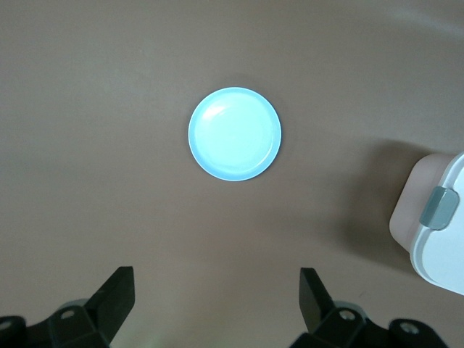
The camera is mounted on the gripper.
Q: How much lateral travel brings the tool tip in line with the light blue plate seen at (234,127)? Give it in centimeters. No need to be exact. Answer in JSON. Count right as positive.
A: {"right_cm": 1}
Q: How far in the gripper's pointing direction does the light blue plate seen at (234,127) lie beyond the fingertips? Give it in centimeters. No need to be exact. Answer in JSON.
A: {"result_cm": 42}
